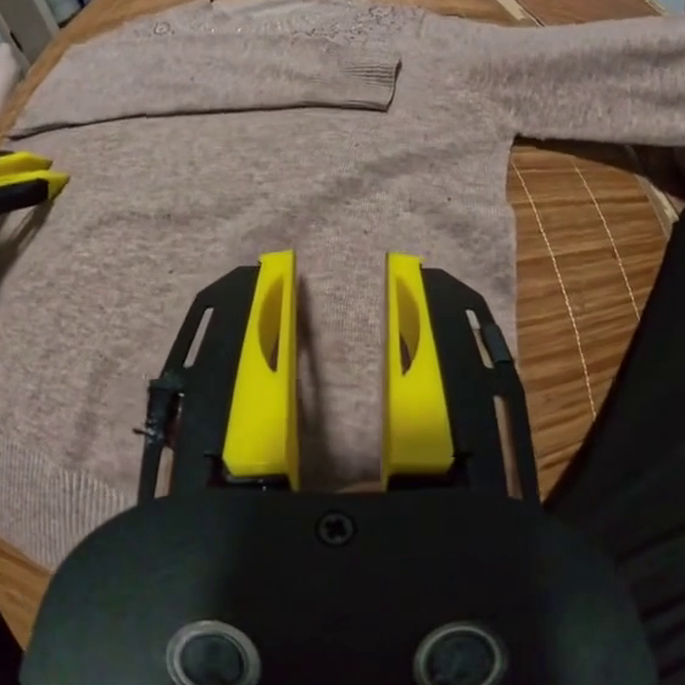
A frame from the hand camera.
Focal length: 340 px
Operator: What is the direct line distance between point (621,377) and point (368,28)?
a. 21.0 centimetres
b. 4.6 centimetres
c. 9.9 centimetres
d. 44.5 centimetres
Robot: d.
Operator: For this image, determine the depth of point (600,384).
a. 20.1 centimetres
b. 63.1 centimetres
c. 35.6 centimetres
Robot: a.
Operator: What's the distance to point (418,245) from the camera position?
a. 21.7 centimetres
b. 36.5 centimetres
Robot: a.
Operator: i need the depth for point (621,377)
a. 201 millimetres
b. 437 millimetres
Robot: a.
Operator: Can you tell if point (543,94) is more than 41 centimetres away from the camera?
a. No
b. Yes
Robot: a.
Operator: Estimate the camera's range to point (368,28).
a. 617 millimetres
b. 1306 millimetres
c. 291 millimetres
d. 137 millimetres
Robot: c.
